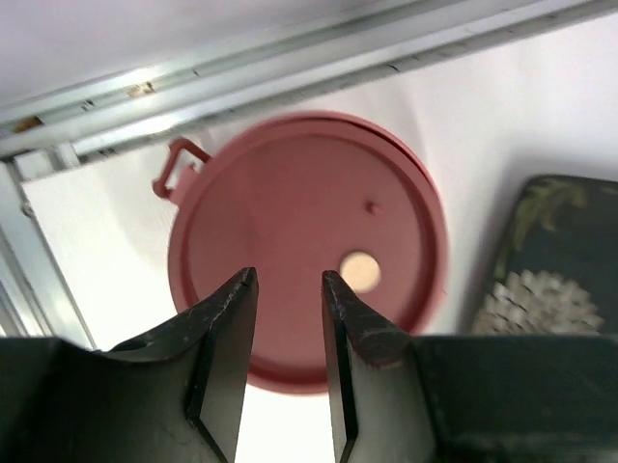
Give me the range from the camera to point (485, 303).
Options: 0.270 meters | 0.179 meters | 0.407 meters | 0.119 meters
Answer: 0.270 meters
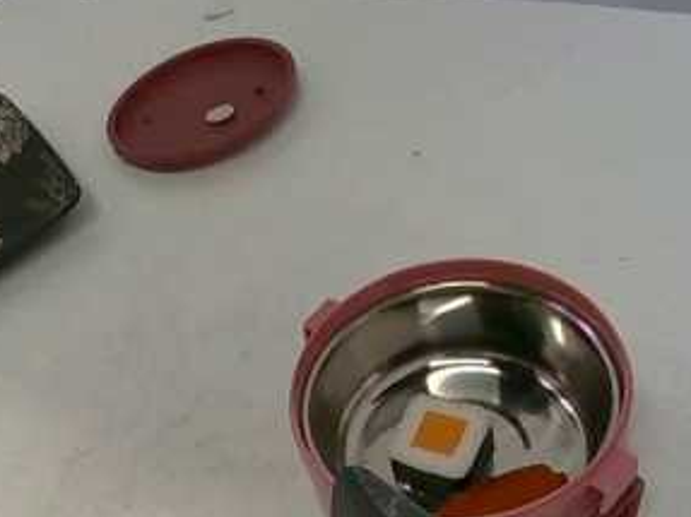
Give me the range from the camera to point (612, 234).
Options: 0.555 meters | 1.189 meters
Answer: 0.555 meters
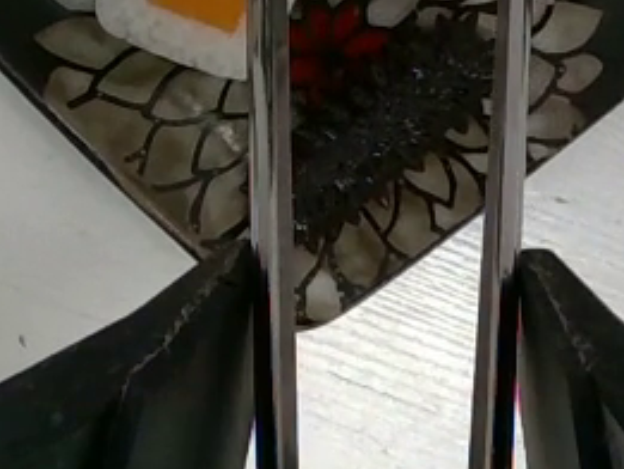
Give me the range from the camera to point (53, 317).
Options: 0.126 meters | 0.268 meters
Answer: 0.268 meters
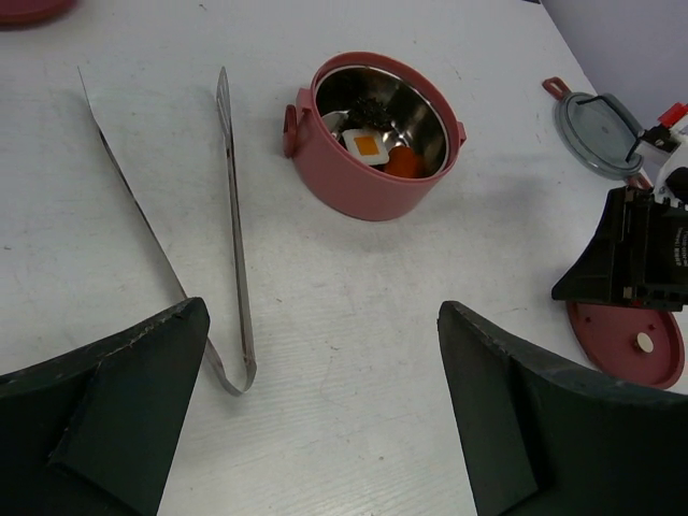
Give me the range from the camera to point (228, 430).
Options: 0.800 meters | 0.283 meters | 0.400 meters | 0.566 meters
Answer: 0.283 meters
